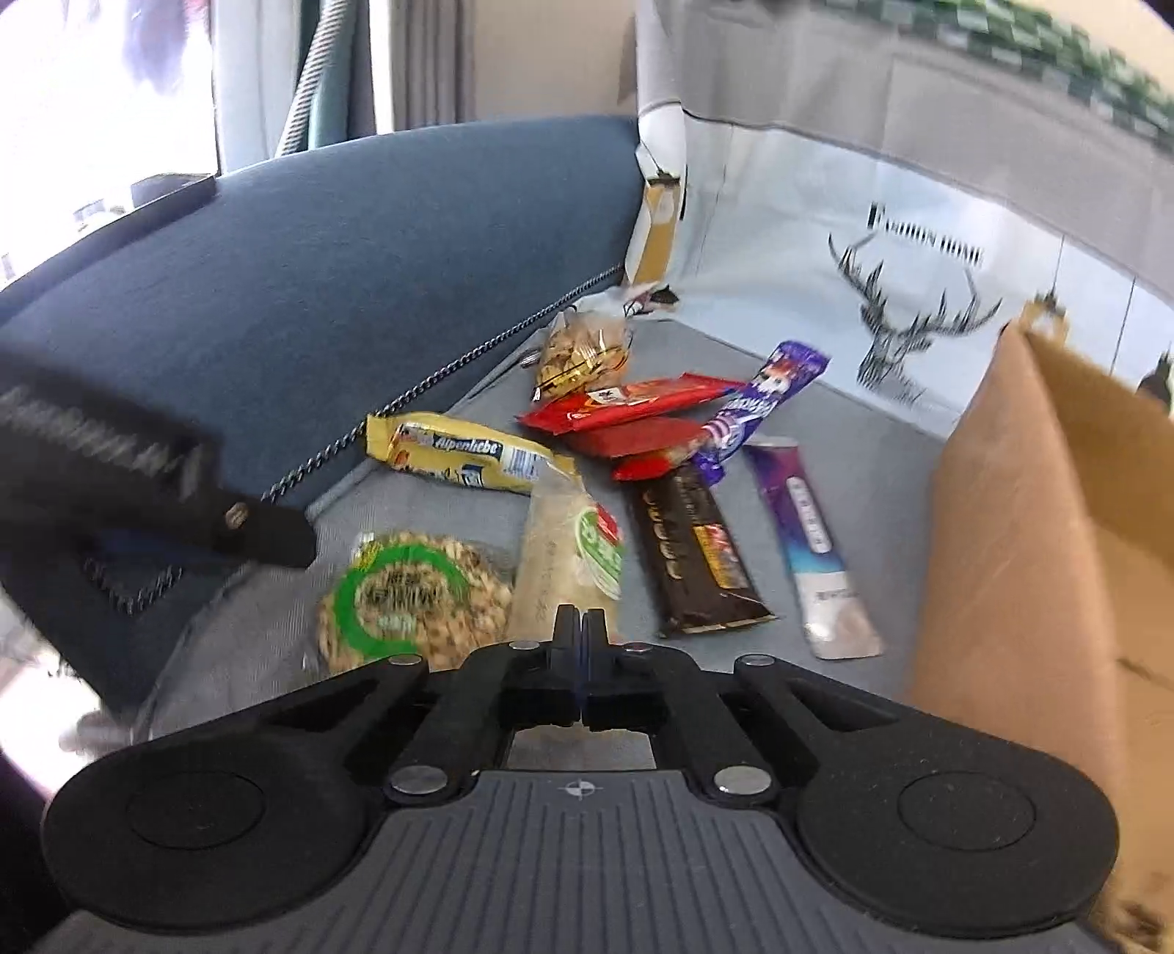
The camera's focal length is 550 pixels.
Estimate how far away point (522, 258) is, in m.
0.359
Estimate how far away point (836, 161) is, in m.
0.430
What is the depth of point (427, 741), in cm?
6.6
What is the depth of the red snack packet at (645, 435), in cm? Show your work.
Real size ≈ 7.9 cm
Edges: (574, 450), (700, 424)
Size in the image = √((700 - 574)² + (450 - 424)²) = 129 px
Depth = focal length · real size / size in the image = 550 · 7.9 / 129 = 33.7 cm
